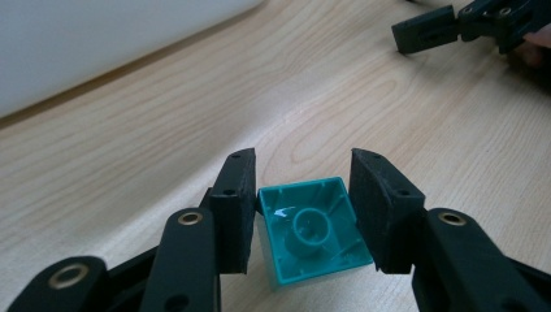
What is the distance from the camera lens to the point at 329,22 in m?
0.223

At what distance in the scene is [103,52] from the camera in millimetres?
143

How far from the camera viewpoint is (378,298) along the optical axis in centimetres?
12.7

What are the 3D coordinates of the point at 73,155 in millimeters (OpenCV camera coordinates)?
(-100, -1, 139)

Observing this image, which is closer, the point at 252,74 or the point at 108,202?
the point at 108,202

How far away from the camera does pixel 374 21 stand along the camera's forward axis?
0.234m

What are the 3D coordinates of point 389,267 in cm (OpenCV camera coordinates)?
(3.1, 3.1, 7.7)

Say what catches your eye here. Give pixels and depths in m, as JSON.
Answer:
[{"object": "teal brick", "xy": [309, 230], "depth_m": 0.096}]

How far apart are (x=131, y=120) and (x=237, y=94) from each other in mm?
61

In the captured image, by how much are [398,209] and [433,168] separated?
114mm

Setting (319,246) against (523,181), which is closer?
(319,246)

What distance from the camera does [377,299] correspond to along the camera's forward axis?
0.416 feet

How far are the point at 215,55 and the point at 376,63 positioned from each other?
11.6 cm

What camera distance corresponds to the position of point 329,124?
0.172 m

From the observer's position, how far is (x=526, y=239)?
153mm

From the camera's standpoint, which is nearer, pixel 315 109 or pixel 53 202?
pixel 53 202

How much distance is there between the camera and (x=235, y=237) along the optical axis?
0.076 m

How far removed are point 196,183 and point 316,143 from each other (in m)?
0.070
